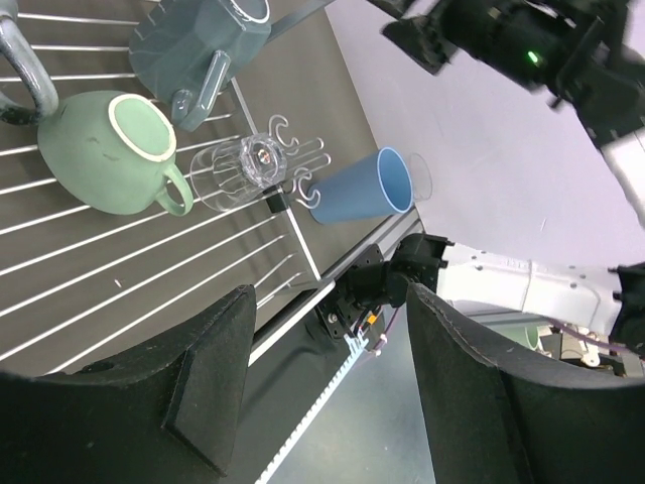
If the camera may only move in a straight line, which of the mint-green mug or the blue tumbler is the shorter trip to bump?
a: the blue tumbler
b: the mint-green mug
b
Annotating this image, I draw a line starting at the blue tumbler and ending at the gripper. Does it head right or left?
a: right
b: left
b
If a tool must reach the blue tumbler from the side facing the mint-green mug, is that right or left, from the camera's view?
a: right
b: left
b
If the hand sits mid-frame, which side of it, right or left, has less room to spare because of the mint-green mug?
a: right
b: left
b
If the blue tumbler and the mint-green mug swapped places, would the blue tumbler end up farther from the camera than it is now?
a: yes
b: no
b
